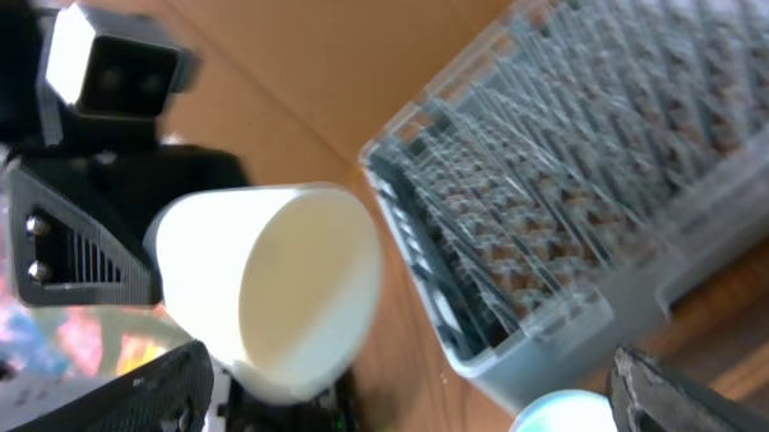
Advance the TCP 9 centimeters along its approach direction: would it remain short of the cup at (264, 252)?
no

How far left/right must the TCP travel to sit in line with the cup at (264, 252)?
left by 4.4 centimeters

